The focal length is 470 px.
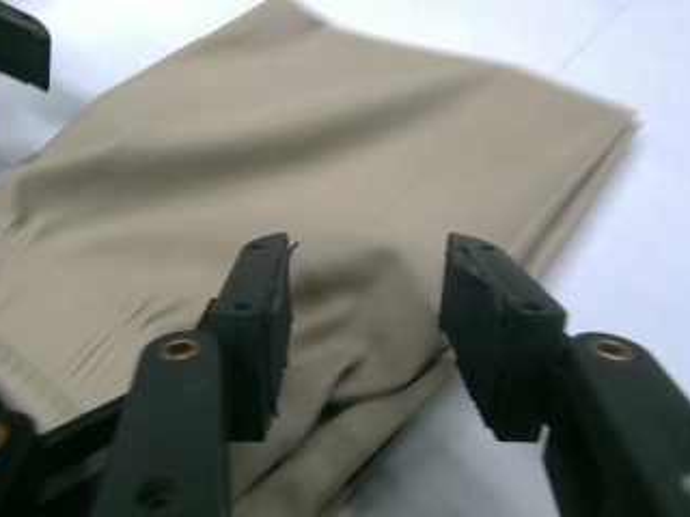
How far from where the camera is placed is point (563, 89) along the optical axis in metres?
0.189

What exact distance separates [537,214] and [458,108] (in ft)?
0.193

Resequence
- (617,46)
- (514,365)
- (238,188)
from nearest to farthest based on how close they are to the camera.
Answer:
(514,365), (238,188), (617,46)

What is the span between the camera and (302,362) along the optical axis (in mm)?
109

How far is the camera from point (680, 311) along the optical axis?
0.437ft

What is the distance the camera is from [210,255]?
14.4cm

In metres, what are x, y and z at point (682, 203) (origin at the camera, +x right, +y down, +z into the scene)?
(0.110, -0.018, 0.156)

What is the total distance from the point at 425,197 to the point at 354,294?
4.9 cm

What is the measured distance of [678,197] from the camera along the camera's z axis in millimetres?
158

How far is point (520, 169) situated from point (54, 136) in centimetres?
18.1

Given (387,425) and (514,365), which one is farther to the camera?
(387,425)

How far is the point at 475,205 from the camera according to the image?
5.96 inches

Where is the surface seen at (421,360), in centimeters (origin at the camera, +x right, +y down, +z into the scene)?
(1.8, 2.4, 11.0)

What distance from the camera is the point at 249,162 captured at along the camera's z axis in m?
0.171

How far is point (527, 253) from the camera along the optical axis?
0.134 m

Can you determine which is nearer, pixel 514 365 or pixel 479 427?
pixel 514 365

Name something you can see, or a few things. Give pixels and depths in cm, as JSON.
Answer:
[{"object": "folded beige cloth", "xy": [305, 171], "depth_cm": 17.1}]

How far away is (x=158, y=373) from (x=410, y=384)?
0.061m
